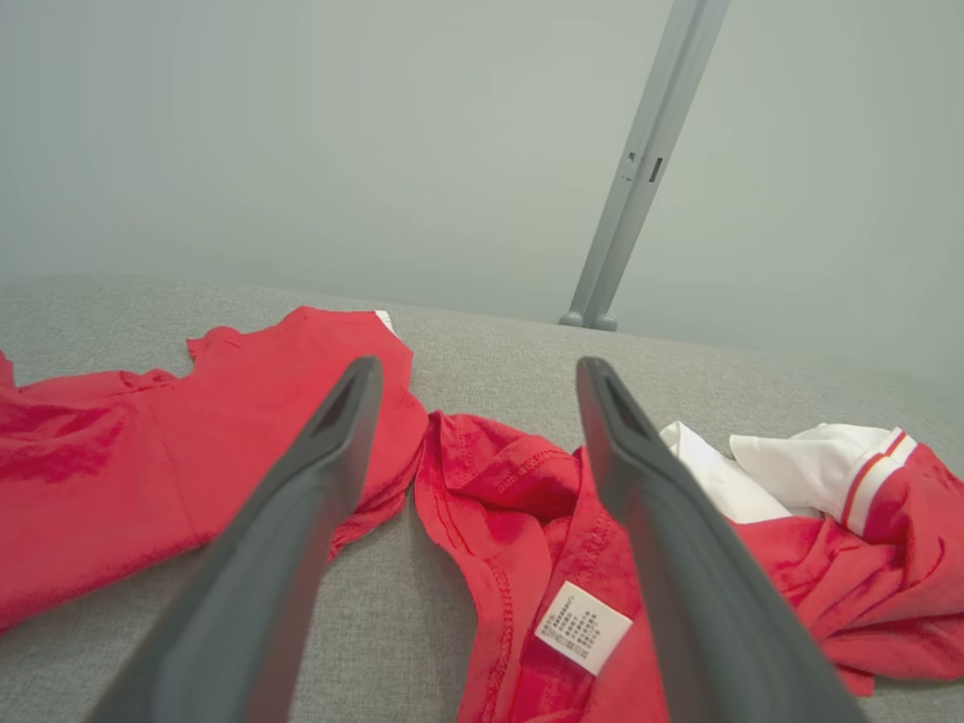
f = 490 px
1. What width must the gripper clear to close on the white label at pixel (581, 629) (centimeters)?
3.1
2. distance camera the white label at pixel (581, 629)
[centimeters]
20.0
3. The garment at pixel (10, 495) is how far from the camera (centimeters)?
20.6
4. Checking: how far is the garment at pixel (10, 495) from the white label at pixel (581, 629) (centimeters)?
25.2
